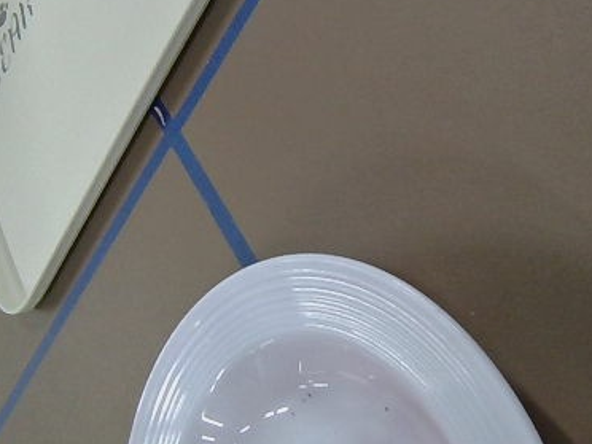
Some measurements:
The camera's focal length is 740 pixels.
Depth to the plate at [315, 314], please. No need to be exact. Answer in a sentence.
Answer:
That's 27 cm.
how much deeper in the frame is the surface at [385, 43] than the surface at [559, 443]
No need to be exact. Tell me briefly.
Answer:
About 7 cm further away.
I need to know which is nearer the camera, the surface at [362, 142] or the surface at [99, 279]. Answer in a sentence.
Answer:
The nearer one is the surface at [362, 142].
Could you work out the distance between the tray at [77, 75] and the surface at [99, 279]? No need to be exact. Tell me briefly.
Answer:
Somewhere around 14 cm.
What depth does the camera see the tray at [77, 75] at? No need to be exact. Answer in a sentence.
Answer:
The camera is 48 cm from the tray at [77, 75].
Depth to the surface at [482, 390], please. No need to be exact. Tell me briefly.
Answer:
Maybe 21 cm.
